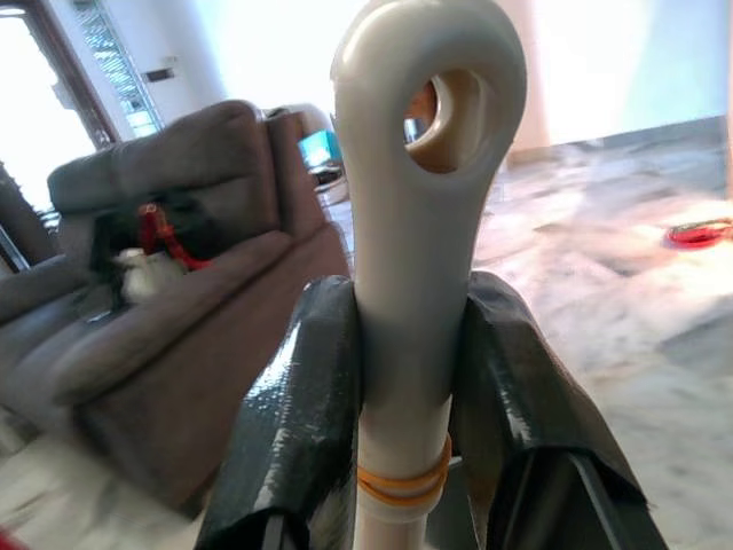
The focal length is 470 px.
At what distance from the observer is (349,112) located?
0.211 ft

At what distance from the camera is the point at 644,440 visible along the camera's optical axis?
3.019ft

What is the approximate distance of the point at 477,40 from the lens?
0.202ft

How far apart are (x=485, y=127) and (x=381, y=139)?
1.8 cm

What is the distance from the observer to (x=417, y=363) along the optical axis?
0.08m

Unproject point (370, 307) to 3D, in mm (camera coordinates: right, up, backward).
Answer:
(0, -6, -80)

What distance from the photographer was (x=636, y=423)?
950mm

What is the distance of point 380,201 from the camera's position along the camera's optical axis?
6.9 centimetres

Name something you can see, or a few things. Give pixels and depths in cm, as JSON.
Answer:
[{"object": "broom handle", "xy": [415, 230], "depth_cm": 7.0}]

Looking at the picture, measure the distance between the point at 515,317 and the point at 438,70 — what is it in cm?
4.1

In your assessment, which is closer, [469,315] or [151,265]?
[469,315]

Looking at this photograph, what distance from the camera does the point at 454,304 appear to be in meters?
0.08

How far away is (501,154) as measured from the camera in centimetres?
7.3

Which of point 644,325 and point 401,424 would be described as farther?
point 644,325

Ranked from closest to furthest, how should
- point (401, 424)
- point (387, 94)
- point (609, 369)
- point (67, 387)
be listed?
point (387, 94) → point (401, 424) → point (67, 387) → point (609, 369)

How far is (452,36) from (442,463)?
0.276 feet

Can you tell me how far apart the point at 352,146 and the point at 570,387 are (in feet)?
0.15

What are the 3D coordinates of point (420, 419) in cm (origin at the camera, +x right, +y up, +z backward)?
(1.0, -2.9, -9.2)
